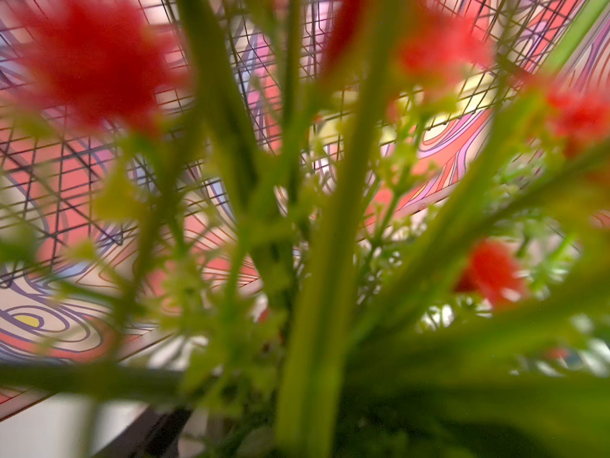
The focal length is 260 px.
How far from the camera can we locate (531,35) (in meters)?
0.381

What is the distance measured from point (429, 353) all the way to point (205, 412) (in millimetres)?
67

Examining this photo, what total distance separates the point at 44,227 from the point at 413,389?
1.251 feet

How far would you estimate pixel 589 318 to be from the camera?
0.066m

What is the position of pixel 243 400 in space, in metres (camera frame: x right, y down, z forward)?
(-0.018, 0.049, 0.080)

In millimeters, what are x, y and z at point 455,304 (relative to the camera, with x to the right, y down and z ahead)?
(53, 25, 87)

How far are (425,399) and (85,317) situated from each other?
0.488 metres

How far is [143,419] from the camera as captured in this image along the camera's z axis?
0.228 feet

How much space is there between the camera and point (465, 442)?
0.192ft

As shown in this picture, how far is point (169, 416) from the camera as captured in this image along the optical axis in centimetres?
7.0

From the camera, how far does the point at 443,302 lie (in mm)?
88

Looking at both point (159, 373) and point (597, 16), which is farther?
point (597, 16)

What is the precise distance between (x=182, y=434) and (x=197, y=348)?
0.024 meters

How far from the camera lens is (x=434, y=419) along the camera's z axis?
0.215 feet

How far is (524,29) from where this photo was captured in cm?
35.9

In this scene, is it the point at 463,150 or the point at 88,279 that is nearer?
the point at 88,279

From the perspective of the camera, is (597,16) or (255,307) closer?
(255,307)

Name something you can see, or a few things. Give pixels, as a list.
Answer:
- orange-red plant (315, 278)
